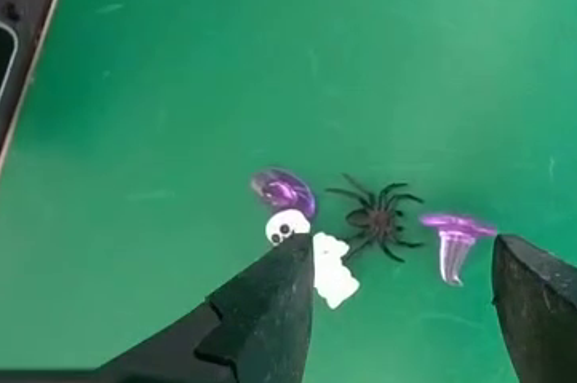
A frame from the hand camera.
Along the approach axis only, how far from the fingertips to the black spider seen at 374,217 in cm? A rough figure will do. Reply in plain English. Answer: Around 6 cm to go.
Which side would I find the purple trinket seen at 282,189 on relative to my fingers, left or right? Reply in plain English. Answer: Easy: left.
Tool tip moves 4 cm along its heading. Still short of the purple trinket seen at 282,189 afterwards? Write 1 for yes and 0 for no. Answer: 1
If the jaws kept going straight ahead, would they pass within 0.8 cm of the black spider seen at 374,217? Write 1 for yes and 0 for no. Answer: 0
